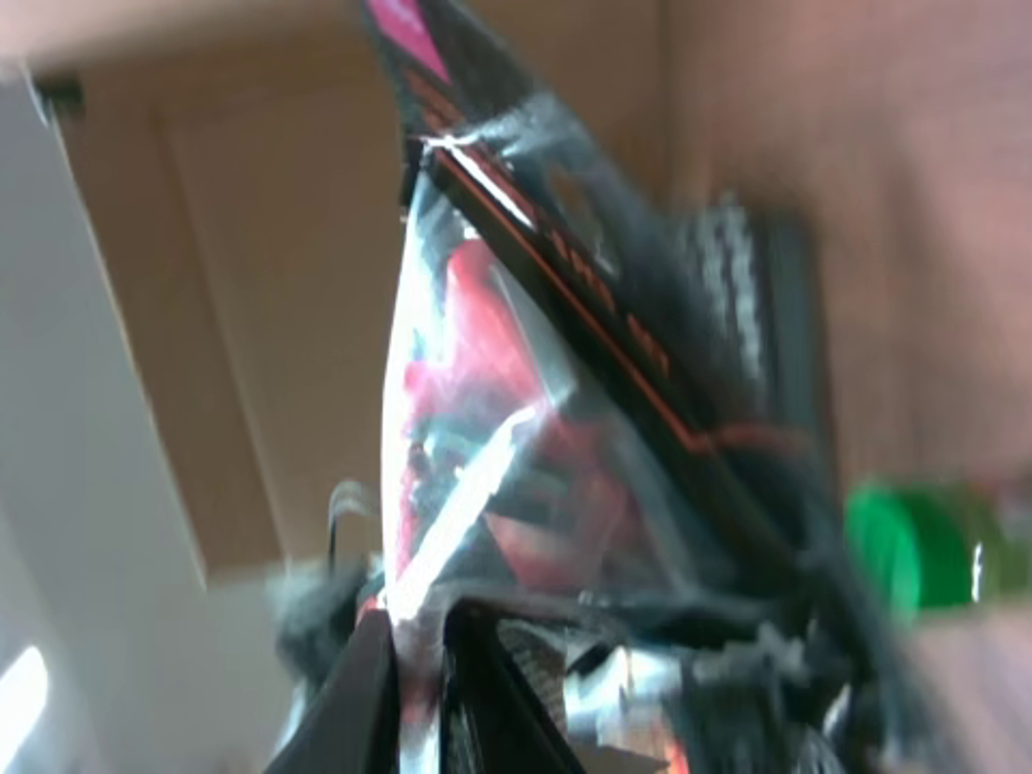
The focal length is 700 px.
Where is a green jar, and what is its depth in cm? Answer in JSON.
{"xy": [962, 545], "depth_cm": 30.7}
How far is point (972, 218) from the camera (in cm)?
36.1
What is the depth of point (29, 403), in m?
2.528
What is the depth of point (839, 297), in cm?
50.3
